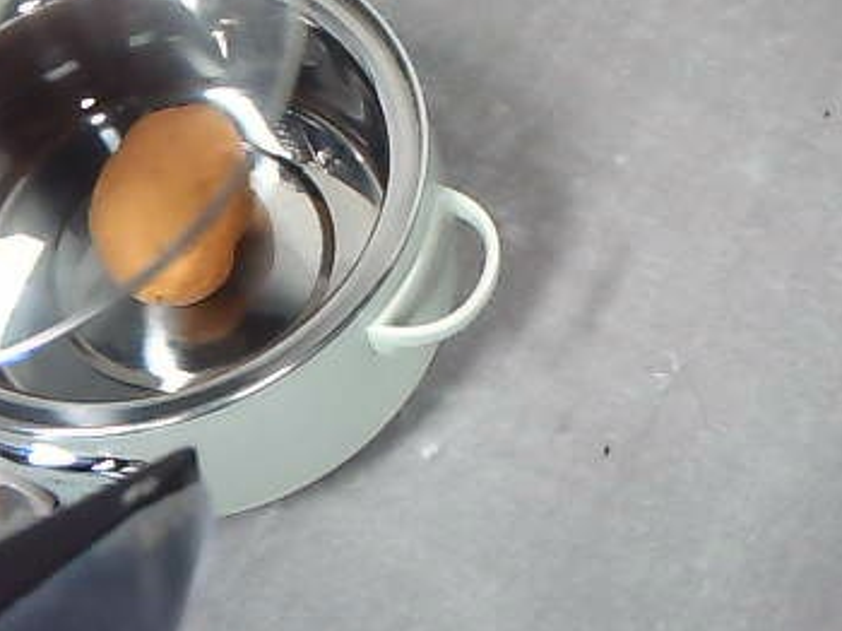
I need to line up with the pot @ (345,413). How far sideways? -> Maybe 9.4 centimeters left.
Identify whether the orange-brown potato @ (169,203) is left or right of the gripper in the image. -> Left, that's it.
What forward distance along the gripper's axis separates the fingertips from the pot @ (345,413)? -> Around 28.6 centimeters to go.
